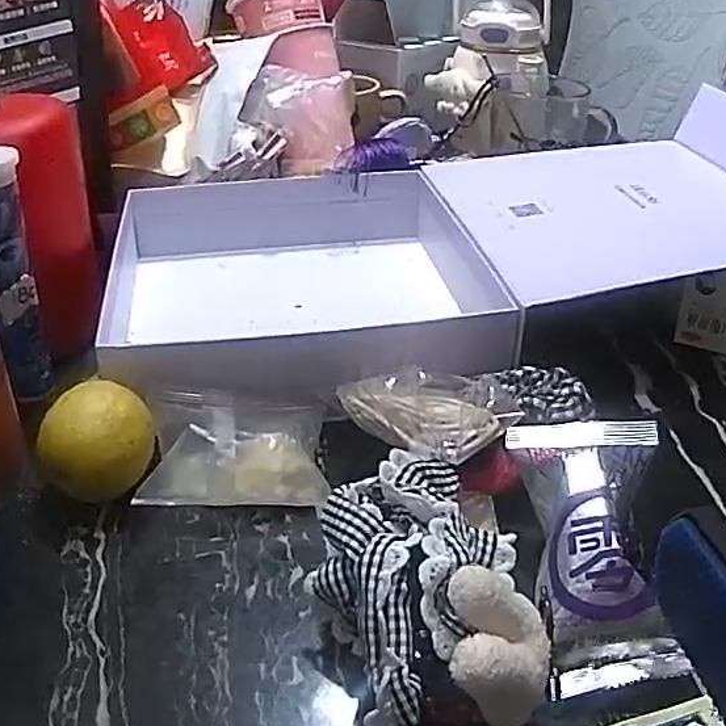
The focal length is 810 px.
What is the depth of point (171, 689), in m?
0.28
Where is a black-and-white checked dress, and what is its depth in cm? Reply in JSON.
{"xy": [433, 595], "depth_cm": 24.7}
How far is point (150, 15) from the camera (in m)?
0.72
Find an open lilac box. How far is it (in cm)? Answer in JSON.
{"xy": [309, 293], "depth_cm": 54.9}
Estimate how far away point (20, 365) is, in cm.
43.2
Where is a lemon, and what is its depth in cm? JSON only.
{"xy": [95, 440], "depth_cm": 34.8}
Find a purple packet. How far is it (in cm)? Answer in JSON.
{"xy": [597, 555], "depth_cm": 27.7}
